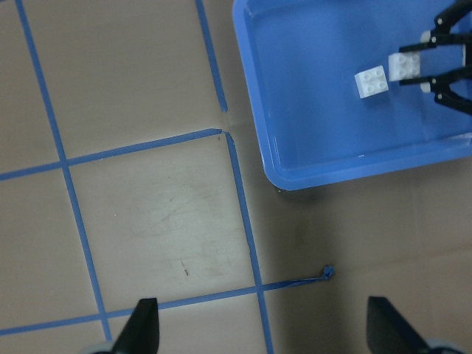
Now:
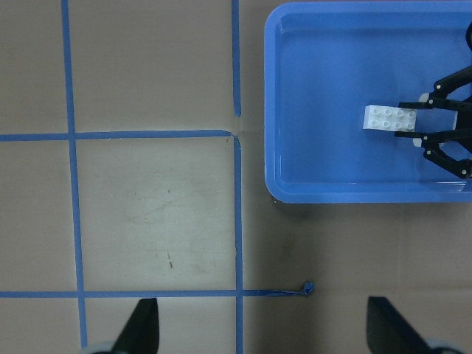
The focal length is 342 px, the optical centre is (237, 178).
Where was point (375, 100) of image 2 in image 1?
[362, 65]
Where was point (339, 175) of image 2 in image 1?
[340, 151]
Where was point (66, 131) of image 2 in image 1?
[58, 160]
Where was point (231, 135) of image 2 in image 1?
[222, 132]
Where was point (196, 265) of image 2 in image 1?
[212, 269]
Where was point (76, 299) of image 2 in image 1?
[99, 321]
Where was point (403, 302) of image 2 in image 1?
[429, 269]
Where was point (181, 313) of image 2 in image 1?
[206, 318]
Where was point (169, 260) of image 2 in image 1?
[184, 268]
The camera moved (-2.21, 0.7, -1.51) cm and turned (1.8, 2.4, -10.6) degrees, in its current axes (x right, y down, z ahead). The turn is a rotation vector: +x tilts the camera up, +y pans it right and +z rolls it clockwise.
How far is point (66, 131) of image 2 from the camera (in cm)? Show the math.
In image 1: (58, 160)
Lens distortion: small
Without the rotation = (58, 160) rotated by (-1.8, -2.4, 10.6) degrees = (45, 136)
Parallax in x = 45 - 66 = -21 px
Pixels from centre = 45 - 237 = -192 px
Depth = (focal length · move right - pixels from centre · move ahead) / parallax = (342 · (-2.21) - (-192) · (-1.51)) / (-21) = (-755.82 - 289.92) / (-21) = -1045.74 / (-21) = 49.8 cm
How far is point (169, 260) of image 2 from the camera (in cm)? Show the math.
In image 1: (184, 268)
Lens distortion: small
Without the rotation = (184, 268) rotated by (-1.8, -2.4, 10.6) degrees = (152, 267)
Parallax in x = 152 - 169 = -17 px
Pixels from centre = 152 - 237 = -85 px
Depth = (focal length · move right - pixels from centre · move ahead) / parallax = (342 · (-2.21) - (-85) · (-1.51)) / (-17) = (-755.82 - 128.35) / (-17) = -884.17 / (-17) = 52.0 cm
